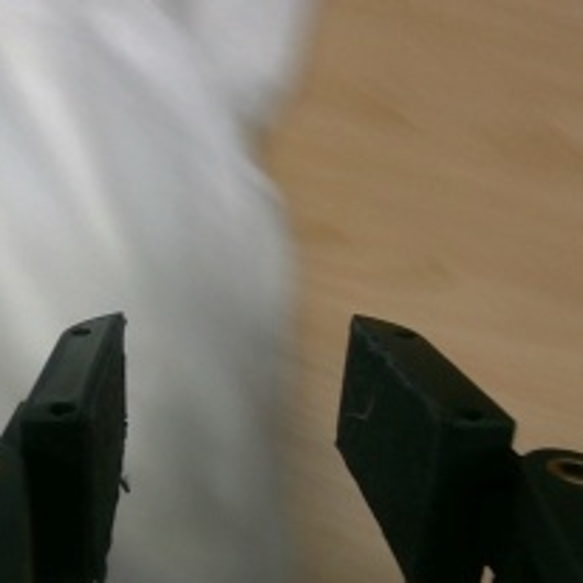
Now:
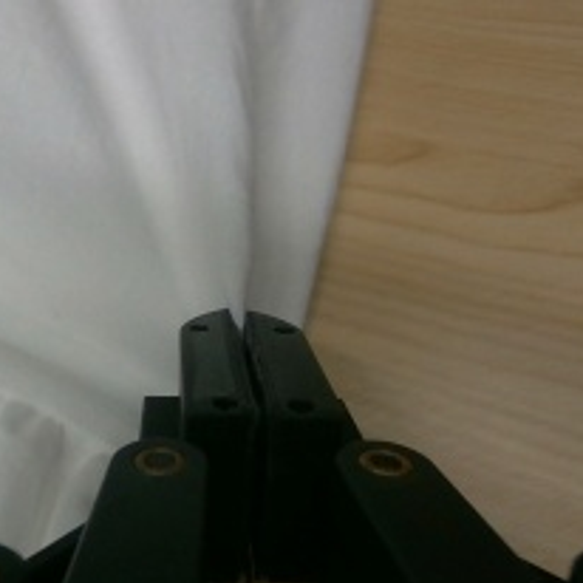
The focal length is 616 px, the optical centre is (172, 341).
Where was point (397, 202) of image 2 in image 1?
[320, 274]
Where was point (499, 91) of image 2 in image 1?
[393, 199]
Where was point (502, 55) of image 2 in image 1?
[396, 172]
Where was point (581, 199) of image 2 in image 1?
[443, 280]
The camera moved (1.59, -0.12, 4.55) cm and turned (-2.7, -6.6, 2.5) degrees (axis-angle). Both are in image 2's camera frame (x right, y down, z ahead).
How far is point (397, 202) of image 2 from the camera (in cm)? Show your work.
Match in image 1: (320, 274)
Lens distortion: small
Corrected for the turn = (320, 274) rotated by (2.7, 6.6, -2.5) degrees = (395, 233)
Shift in y = 233 - 202 = 31 px
Pixels from centre = 233 - 341 = -108 px
Depth = (focal length × move down - pixels from centre × move ahead) / shift = (616 × (-0.12) - (-108) × 4.55) / 31 = (-73.92 - (-491.4)) / 31 = 417.48 / 31 = 13.5 cm
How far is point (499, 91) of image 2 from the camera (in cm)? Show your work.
Match in image 1: (393, 199)
Lens distortion: small
Corrected for the turn = (393, 199) rotated by (2.7, 6.6, -2.5) degrees = (473, 148)
Shift in y = 148 - 91 = 57 px
Pixels from centre = 148 - 341 = -193 px
Depth = (focal length × move down - pixels from centre × move ahead) / shift = (616 × (-0.12) - (-193) × 4.55) / 57 = (-73.92 - (-878.15)) / 57 = 804.23 / 57 = 14.1 cm
